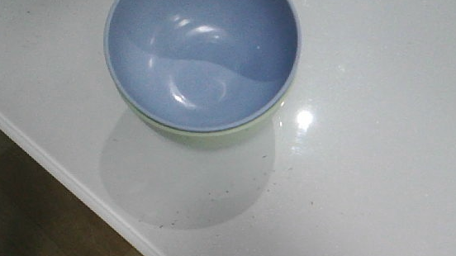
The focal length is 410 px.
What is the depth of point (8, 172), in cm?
116.7
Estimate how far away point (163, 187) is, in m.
0.32
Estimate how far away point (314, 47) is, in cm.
37.6
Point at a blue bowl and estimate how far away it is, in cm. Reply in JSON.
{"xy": [197, 64], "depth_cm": 34.2}
